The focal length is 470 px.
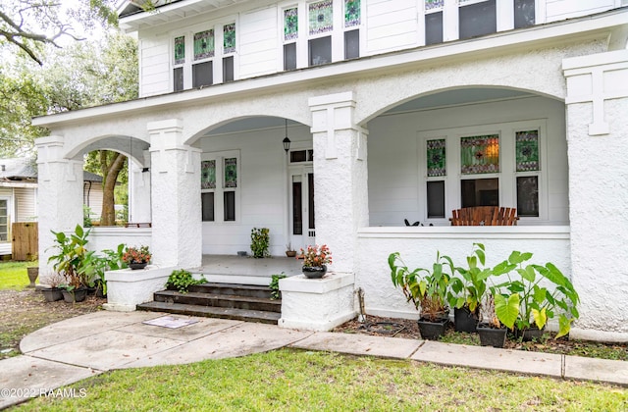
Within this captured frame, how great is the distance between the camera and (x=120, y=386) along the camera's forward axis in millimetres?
4270

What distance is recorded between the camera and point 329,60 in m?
9.34

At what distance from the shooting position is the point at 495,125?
830 cm

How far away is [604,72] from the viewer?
5.30 meters

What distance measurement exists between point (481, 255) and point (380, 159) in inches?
161

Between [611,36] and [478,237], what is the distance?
289 centimetres

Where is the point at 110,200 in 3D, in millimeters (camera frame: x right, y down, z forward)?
(-7604, -202, 17391)

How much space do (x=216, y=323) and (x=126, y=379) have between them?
228cm

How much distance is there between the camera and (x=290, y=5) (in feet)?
31.8

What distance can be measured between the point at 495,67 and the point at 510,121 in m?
2.51

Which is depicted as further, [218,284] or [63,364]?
[218,284]

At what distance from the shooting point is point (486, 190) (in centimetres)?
840

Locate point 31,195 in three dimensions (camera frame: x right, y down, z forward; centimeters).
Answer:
(-1145, -42, 1891)

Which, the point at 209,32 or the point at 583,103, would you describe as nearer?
the point at 583,103

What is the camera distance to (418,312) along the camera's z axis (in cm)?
650

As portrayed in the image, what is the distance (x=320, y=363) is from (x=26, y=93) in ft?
52.1

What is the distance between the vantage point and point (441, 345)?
17.5 ft

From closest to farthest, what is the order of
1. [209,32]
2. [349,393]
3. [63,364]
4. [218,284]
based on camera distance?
[349,393] < [63,364] < [218,284] < [209,32]

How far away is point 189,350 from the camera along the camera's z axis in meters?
5.37

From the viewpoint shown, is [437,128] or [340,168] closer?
[340,168]

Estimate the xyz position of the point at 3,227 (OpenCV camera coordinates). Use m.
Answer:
(-11.83, 0.80, 17.73)

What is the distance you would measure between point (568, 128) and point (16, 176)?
18.9 metres

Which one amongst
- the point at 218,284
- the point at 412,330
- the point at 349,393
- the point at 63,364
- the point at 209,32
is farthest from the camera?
the point at 209,32
